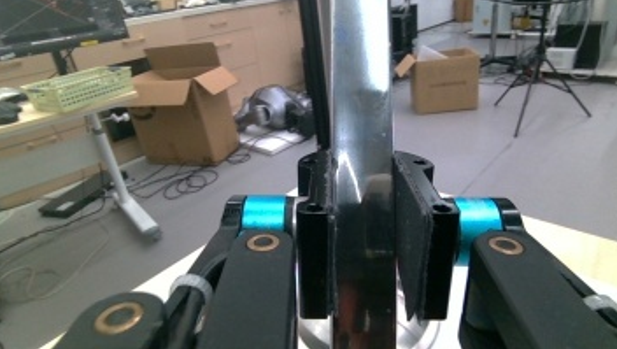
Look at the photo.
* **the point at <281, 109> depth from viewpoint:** 244.9 cm.
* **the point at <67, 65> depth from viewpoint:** 164.6 cm.
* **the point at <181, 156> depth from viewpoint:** 229.3 cm.
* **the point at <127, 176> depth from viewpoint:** 226.6 cm.
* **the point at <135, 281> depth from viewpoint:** 143.2 cm.
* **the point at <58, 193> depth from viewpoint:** 214.8 cm.
